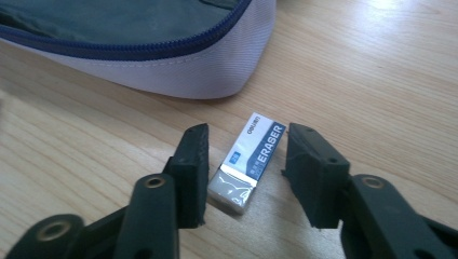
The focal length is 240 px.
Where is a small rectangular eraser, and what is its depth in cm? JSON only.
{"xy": [236, 178], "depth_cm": 9.6}
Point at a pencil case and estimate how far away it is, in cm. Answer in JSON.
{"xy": [174, 48], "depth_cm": 9.1}
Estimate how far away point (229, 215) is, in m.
0.099
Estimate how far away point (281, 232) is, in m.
0.096
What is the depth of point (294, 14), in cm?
17.3
